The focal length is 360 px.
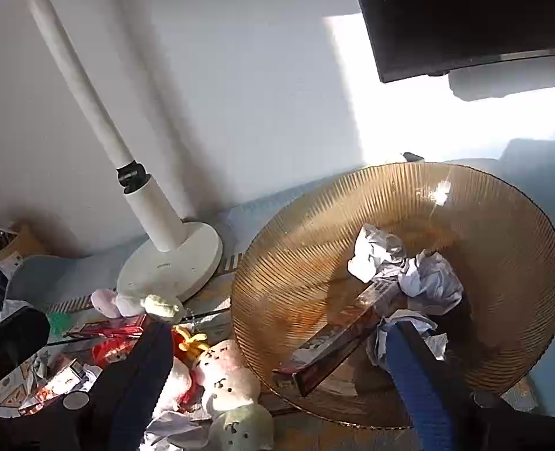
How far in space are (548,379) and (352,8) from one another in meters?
0.42

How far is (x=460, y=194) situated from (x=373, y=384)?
19.8 centimetres

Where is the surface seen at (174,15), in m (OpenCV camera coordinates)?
(-0.122, -0.250, 0.365)

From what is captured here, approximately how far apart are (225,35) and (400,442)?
443 millimetres

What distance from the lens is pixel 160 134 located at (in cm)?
45.8

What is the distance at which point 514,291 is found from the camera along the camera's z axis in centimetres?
24.5

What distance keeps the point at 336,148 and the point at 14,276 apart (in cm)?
53.9

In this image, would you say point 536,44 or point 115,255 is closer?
point 536,44

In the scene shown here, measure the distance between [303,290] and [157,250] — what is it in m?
0.24

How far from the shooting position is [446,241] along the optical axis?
33.8cm

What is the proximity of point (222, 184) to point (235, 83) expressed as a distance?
0.487 ft

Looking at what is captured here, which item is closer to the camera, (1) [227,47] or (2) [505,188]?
(2) [505,188]

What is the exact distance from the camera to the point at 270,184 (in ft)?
1.67

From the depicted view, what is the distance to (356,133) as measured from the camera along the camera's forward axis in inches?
18.15

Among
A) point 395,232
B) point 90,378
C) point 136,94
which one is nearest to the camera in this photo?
point 90,378

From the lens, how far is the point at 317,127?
0.46m

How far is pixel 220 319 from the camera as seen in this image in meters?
0.37

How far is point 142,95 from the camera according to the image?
0.42 meters

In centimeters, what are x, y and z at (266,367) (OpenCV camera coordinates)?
(-0.8, 10.0, 23.9)

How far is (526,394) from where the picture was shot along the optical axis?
0.651ft

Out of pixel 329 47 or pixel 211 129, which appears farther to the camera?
pixel 211 129

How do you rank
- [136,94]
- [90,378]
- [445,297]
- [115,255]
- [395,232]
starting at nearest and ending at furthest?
[445,297] < [90,378] < [395,232] < [136,94] < [115,255]

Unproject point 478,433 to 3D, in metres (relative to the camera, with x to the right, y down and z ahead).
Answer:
(0.045, 0.046, 0.061)
